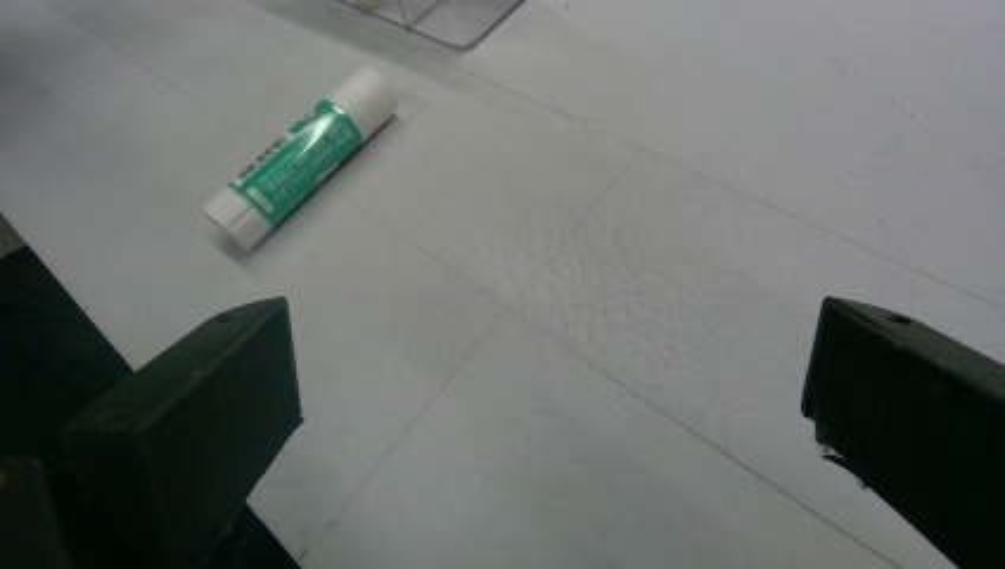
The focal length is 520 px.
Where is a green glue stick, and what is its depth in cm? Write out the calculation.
Location: (280, 178)
Opposite edges: (224, 229), (385, 83)
Span in the image = √((385 − 224)² + (229 − 83)²) = 217 px
Real span ≈ 9.5 cm
Depth = focal length × real span / span in the image = 520 × 9.5 / 217 = 22.8 cm
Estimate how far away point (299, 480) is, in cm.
17.6
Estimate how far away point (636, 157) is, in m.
0.22
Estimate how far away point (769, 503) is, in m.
0.15
